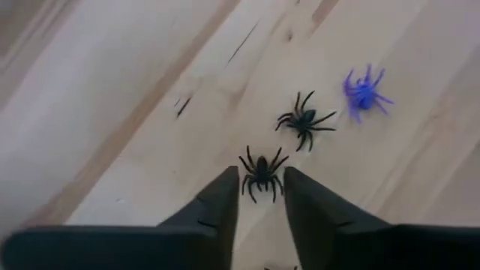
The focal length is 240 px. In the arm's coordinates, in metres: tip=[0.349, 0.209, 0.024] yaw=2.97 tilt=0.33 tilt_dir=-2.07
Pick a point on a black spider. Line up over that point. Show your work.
Black spider: at (262, 172)
Spot straight below the gripper: (253, 168)
Gap right in the image ~ 0.005 m
Gap up in the image ~ -0.002 m
Image right, in the arm's axes = (cos(yaw), sin(yaw)) = (cos(2.97), sin(2.97)) = (-0.985, 0.171)
Image up, in the arm's axes = (-sin(yaw), cos(yaw)) = (-0.171, -0.985)
Move = gap right * image right + gap up * image up = 0.005 * (-0.985, 0.171) + (-0.002) * (-0.171, -0.985) = (-0.005, 0.003) m
New position = tip + move = (0.349, 0.209) + (-0.005, 0.003) = (0.344, 0.212) m
Distance to move = sqrt((-0.005)**2 + 0.003**2) = 0.006 m
Lined up already (within 0.02 m)? 0.006 < 0.02, so yes
